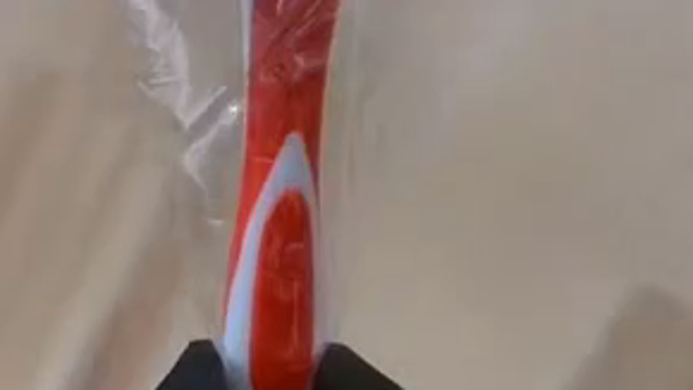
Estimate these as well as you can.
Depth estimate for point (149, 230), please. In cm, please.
I'd estimate 15.8 centimeters.
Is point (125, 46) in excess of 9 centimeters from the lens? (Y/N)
Y
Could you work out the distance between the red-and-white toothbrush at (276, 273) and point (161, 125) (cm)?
Just about 7.3 centimeters.
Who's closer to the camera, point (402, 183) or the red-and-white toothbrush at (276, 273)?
The red-and-white toothbrush at (276, 273) is nearer the lens.
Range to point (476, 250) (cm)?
It's roughly 16.6 centimeters from the lens.
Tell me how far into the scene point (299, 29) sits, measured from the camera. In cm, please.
It's roughly 8.7 centimeters from the lens.
